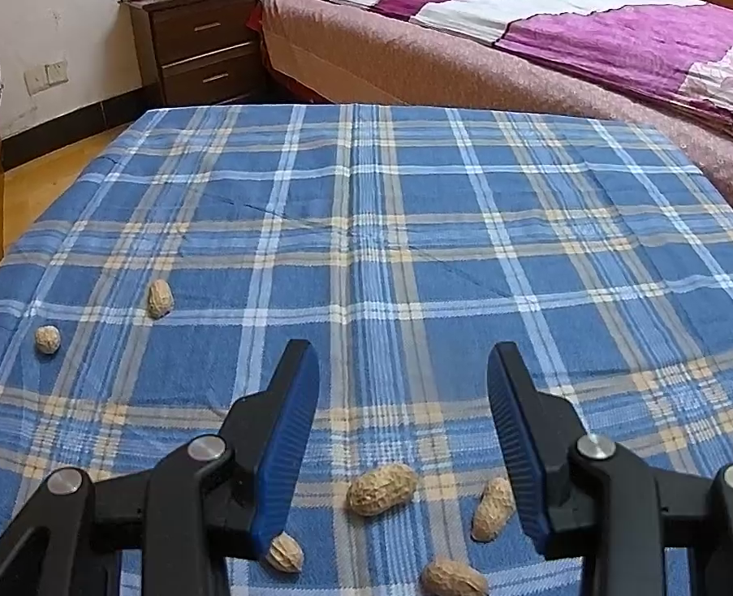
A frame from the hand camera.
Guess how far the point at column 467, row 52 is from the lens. 0.970 metres
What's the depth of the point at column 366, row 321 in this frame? 0.269 metres
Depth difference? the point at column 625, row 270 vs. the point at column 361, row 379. 0.052 metres
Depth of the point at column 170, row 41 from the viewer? 1.418 metres
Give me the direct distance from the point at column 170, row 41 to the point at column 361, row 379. 1.610 metres
